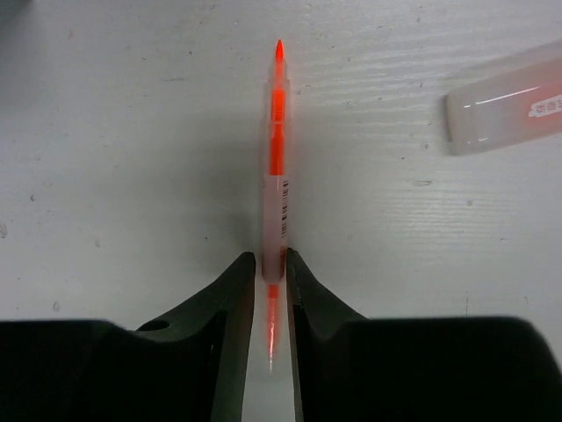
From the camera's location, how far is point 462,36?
0.368 ft

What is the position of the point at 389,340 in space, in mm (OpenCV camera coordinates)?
(10, 12, 32)

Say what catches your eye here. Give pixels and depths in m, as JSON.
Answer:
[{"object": "thin red-orange pen", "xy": [277, 158], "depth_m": 0.131}, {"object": "pale marker", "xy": [509, 105], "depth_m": 0.116}]

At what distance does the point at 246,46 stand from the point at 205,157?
1.72 inches

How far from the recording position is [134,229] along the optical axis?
6.01 inches

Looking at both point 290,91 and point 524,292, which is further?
point 524,292

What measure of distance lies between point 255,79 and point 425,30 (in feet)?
0.193

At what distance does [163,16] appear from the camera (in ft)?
0.385

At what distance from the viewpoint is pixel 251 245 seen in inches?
5.93

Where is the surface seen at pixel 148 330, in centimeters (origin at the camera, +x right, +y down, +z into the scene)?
(-2.7, 2.3, 6.9)

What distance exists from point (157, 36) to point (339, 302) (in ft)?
0.352

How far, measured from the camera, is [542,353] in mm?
31

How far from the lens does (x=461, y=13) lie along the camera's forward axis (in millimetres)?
110

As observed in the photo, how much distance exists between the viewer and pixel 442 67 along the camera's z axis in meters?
0.116

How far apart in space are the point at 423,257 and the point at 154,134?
120mm

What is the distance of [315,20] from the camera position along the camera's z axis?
11.4 cm

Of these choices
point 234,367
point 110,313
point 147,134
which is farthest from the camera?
point 110,313
